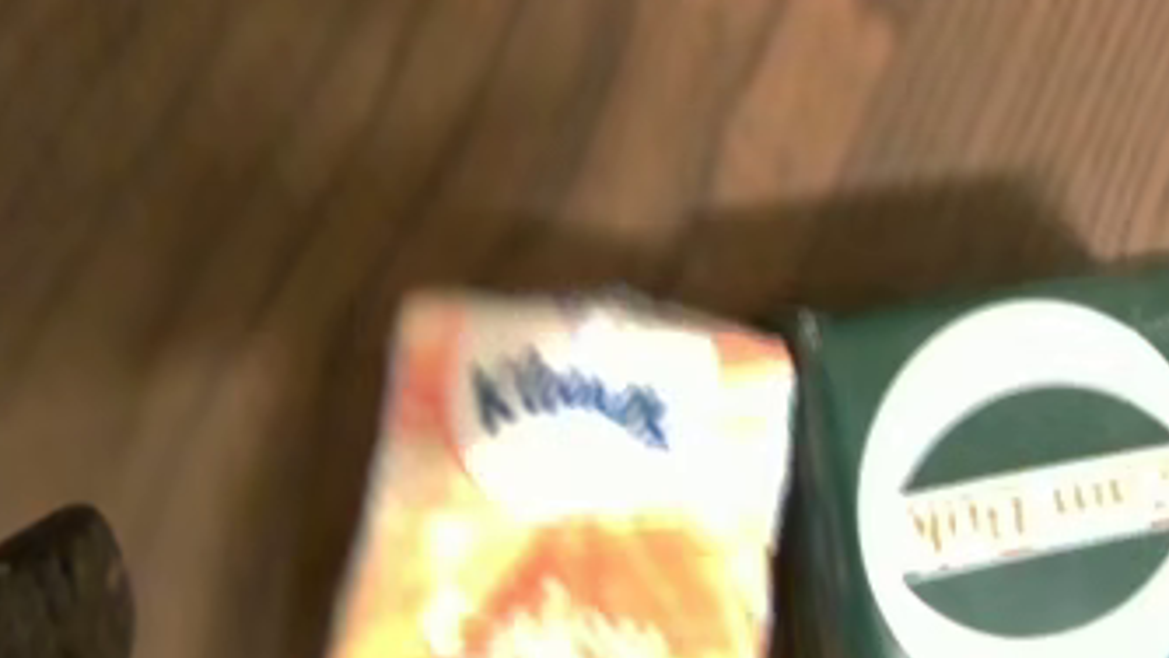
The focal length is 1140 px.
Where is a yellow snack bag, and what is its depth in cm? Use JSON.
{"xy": [554, 621], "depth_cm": 14.2}
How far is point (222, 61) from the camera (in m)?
0.170
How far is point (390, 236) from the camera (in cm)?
17.2
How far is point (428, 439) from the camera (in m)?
0.143
